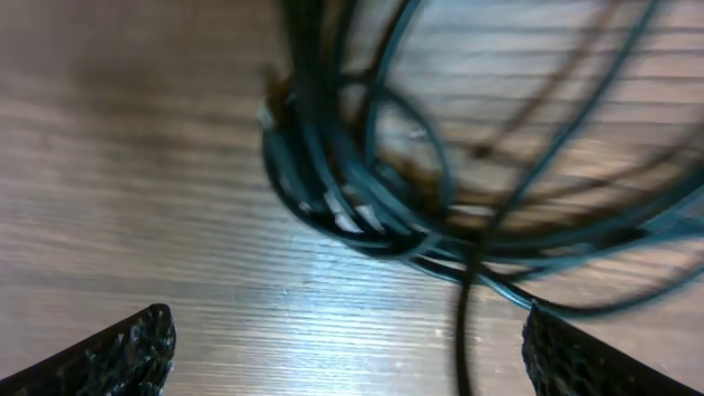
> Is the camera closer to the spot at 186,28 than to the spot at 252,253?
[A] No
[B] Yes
[B]
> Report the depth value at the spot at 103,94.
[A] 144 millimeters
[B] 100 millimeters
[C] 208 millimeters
[B]
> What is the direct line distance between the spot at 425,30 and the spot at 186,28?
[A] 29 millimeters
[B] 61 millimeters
[B]
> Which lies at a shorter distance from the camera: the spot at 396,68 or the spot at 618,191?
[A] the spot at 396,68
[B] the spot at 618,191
[A]
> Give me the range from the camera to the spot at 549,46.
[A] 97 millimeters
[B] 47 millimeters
[A]
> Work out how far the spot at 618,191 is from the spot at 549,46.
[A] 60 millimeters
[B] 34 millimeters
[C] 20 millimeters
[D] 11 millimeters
[A]
